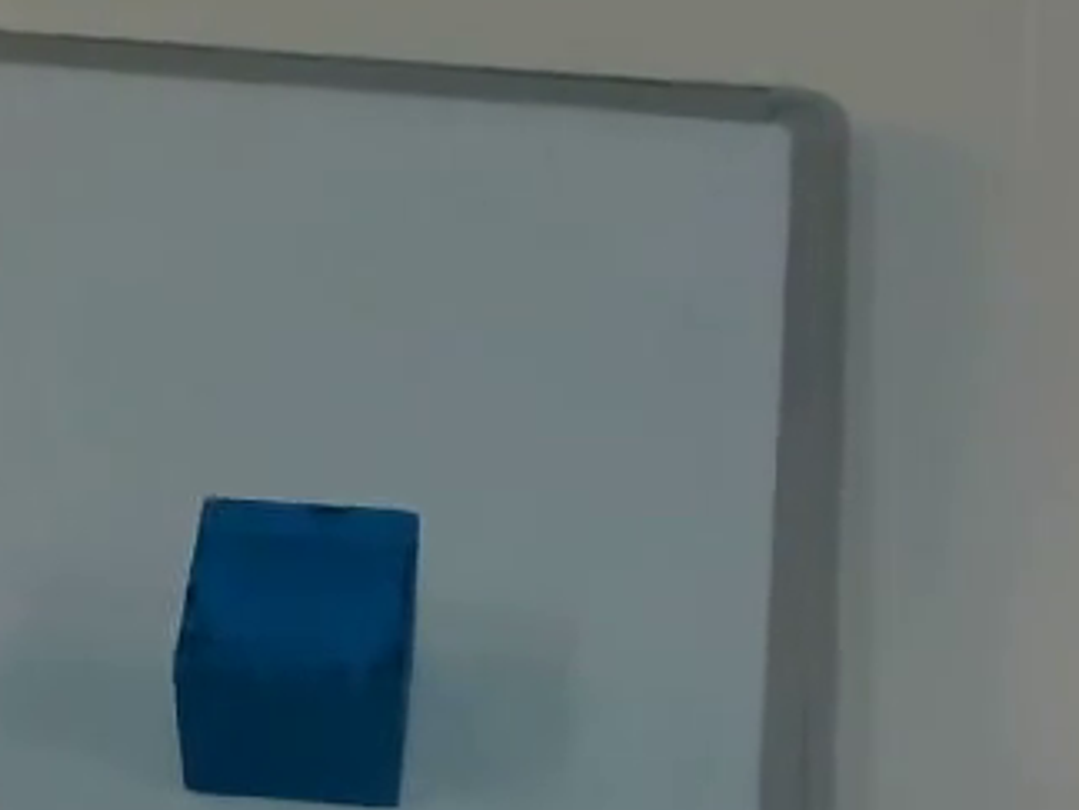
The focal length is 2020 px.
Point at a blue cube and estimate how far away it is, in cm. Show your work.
Position in the image: (304, 588)
Opposite edges: (283, 799), (304, 503)
Span in pixels = sqrt((304 - 283)**2 + (799 - 503)**2) = 297 px
True span ~ 6.9 cm
Depth = focal length * true span / span in pixels = 2020 * 6.9 / 297 = 46.9 cm
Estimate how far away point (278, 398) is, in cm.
55.8
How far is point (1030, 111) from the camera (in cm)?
63.9
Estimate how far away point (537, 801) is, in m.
0.47
